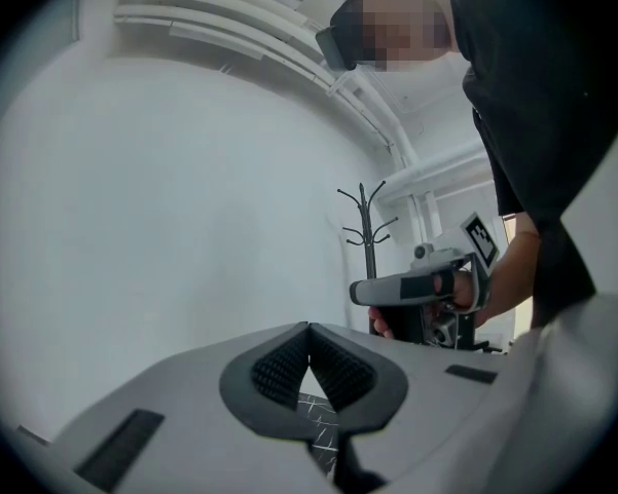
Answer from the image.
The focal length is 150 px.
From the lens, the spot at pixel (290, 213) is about 898 mm away.
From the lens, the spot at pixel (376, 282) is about 143 mm away.
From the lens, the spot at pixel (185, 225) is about 553 mm away.
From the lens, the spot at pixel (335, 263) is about 1055 mm away.
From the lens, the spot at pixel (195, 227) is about 579 mm away.
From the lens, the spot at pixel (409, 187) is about 1339 mm away.
